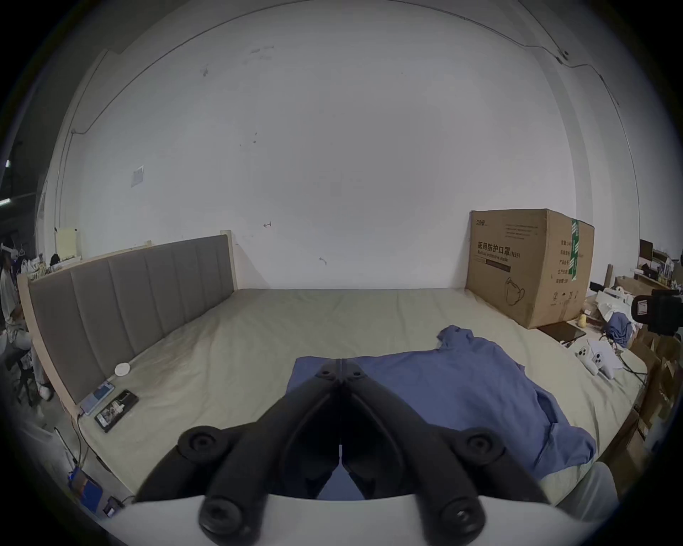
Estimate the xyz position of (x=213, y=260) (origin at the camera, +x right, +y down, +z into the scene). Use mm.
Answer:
(-697, -72, 960)

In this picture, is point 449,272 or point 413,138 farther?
point 449,272

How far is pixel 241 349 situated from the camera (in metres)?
0.563

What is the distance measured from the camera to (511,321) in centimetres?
67.2

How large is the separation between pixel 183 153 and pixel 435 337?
193.3cm

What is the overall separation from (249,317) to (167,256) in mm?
443

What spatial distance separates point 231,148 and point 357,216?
3.125ft

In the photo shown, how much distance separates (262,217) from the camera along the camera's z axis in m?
1.132

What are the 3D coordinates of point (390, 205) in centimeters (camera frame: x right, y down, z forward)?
(27.1, -38.5, 108.3)

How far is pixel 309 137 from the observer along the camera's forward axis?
1.002 m

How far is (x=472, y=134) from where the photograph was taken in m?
0.906

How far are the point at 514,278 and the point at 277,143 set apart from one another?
1462 millimetres

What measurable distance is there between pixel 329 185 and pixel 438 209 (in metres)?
0.651

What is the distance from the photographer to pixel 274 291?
1.167 meters

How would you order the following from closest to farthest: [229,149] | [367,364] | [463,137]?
1. [367,364]
2. [463,137]
3. [229,149]

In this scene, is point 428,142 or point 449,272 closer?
point 428,142

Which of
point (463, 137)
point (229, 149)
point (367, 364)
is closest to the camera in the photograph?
point (367, 364)

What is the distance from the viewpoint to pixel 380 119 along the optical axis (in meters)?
0.947

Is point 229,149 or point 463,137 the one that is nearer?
point 463,137

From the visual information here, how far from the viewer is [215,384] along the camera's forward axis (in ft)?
1.308

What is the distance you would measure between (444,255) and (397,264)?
306mm

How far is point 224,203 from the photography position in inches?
43.94

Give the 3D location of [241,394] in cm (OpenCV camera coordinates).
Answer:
(-23.5, 28.3, 38.2)
